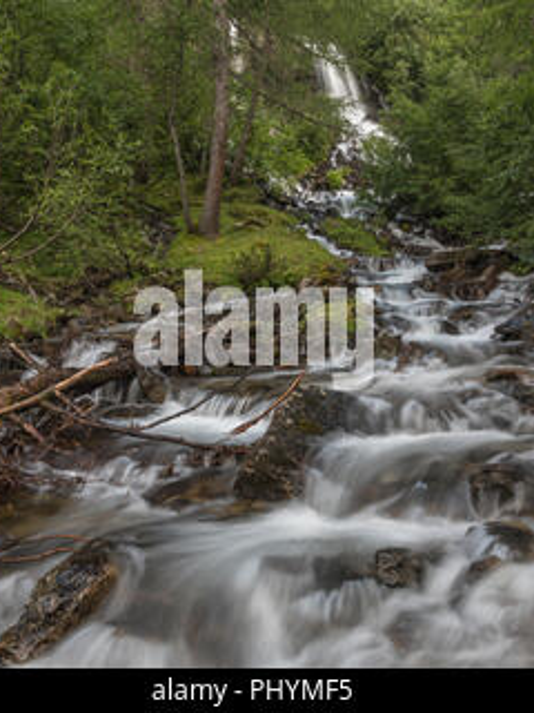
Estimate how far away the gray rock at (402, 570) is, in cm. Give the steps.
Endpoints: (374, 567), (425, 567)
True size ~ 35.9 cm
Apparent size = 425 - 374 = 51 px
Focal length ~ 550 px
Distance = focal length * true size / apparent size = 550 * 35.9 / 51 = 387.2 cm
